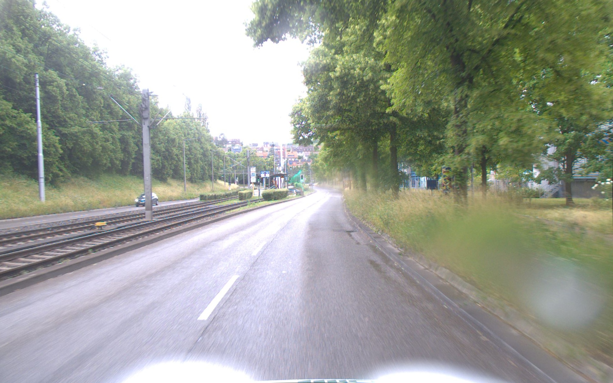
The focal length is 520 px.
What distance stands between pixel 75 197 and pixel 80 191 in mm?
4908

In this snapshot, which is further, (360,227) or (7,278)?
(360,227)

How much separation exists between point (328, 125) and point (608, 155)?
15.5 m

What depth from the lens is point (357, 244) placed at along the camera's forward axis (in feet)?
48.2

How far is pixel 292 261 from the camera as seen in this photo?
37.1 ft

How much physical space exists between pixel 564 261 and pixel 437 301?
208 centimetres

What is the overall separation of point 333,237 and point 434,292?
8.78 meters

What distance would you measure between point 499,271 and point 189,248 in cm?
892

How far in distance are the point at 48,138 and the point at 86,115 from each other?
12.9 m

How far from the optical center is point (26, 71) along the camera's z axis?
41659 millimetres

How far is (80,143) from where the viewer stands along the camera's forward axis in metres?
53.0

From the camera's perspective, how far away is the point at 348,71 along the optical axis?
718 inches

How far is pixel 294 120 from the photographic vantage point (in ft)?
101

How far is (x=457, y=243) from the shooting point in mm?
8926

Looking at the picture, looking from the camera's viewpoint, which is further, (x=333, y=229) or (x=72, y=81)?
(x=72, y=81)

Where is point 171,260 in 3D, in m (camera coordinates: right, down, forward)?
(-3.04, 1.49, 11.20)

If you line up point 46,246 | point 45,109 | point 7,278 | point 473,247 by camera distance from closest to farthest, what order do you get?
point 473,247 → point 7,278 → point 46,246 → point 45,109

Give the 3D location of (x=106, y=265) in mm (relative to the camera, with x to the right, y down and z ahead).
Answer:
(-4153, 1481, 10441)

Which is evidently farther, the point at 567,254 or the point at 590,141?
the point at 590,141

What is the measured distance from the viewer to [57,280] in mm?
8725

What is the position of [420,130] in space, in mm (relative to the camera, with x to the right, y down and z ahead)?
(4155, -2103, 19675)

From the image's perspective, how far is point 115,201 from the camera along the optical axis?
56.2 metres

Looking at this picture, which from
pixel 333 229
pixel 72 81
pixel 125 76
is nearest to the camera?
pixel 333 229
